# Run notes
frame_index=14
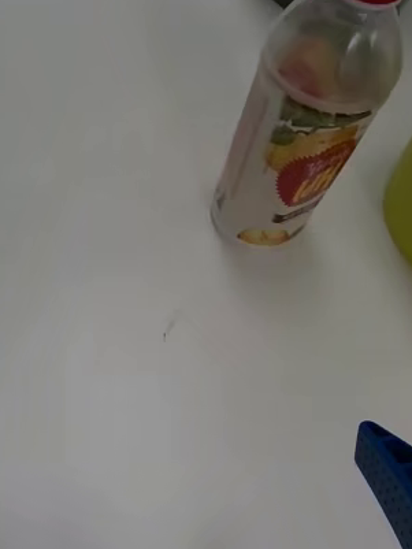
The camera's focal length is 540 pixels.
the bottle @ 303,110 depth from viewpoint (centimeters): 27.0
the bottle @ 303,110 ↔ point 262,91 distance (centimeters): 2.7
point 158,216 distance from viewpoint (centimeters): 37.9
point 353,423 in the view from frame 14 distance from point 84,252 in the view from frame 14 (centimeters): 20.4
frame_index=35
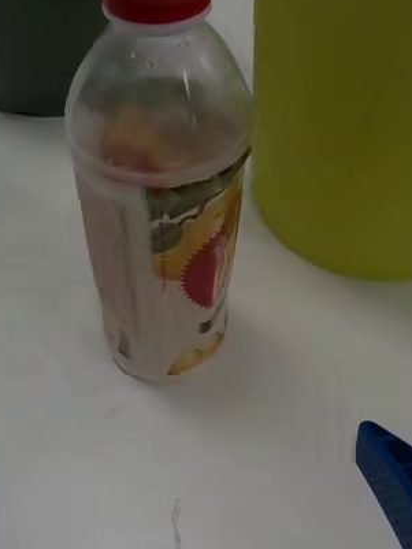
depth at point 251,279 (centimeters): 33.3
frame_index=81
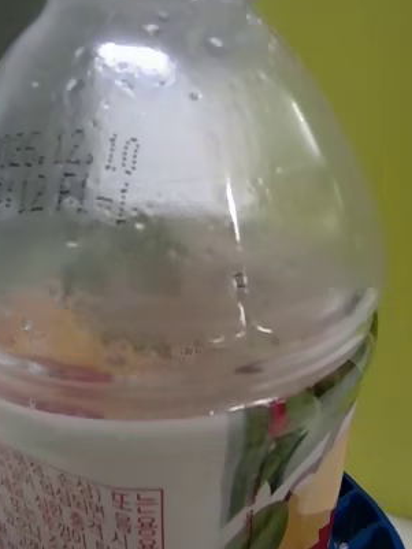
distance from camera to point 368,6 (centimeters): 13.5
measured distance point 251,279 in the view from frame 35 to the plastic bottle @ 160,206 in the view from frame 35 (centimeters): 16.0
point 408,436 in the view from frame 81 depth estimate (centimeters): 19.8
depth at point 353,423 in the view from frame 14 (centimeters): 34.4
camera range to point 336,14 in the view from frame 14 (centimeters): 24.1
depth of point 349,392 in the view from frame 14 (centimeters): 35.3
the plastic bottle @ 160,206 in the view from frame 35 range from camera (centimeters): 18.1
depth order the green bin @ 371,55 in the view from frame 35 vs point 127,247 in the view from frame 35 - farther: green bin @ 371,55 in the view from frame 35
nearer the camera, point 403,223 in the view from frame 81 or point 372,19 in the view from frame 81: point 372,19 in the view from frame 81
